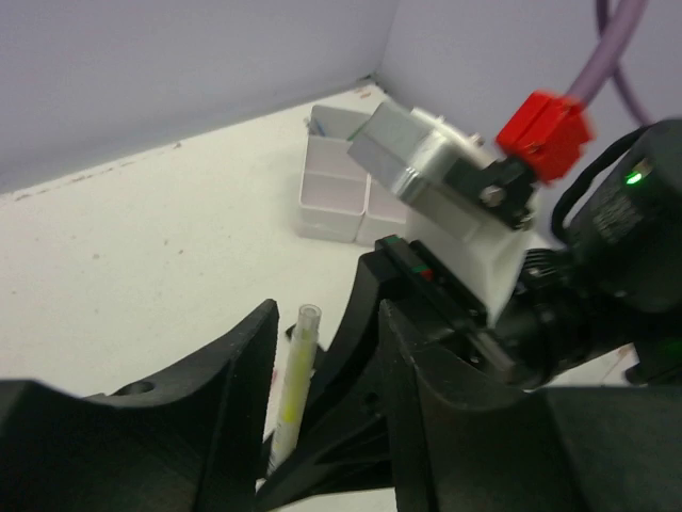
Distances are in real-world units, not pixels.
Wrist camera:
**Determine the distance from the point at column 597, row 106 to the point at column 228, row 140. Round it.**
approximately 59cm

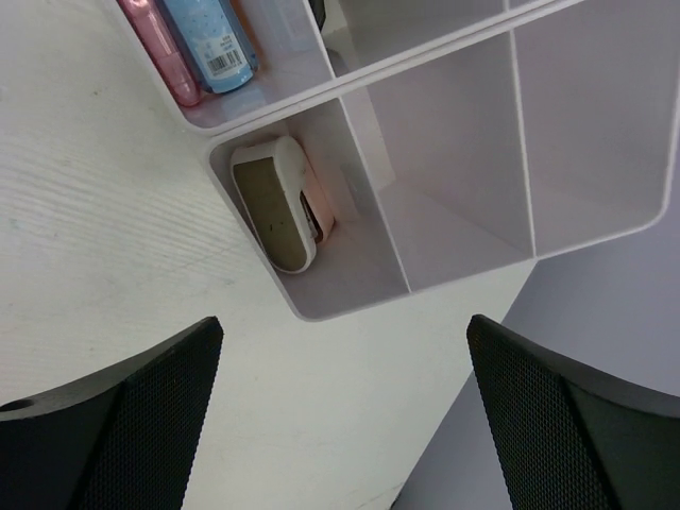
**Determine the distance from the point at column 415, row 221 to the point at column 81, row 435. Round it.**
approximately 18cm

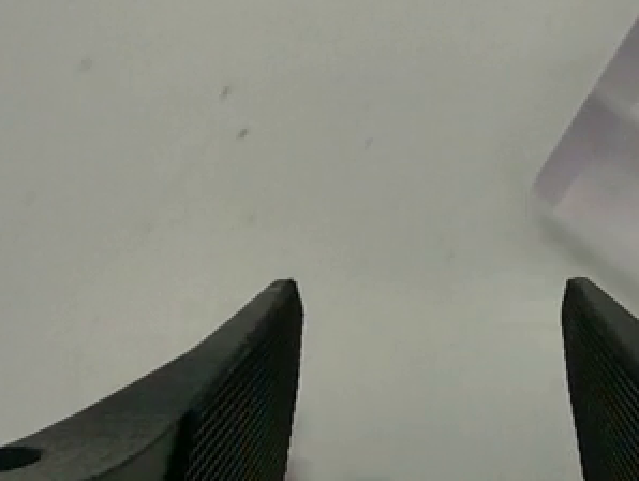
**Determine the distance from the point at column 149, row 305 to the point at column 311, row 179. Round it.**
approximately 11cm

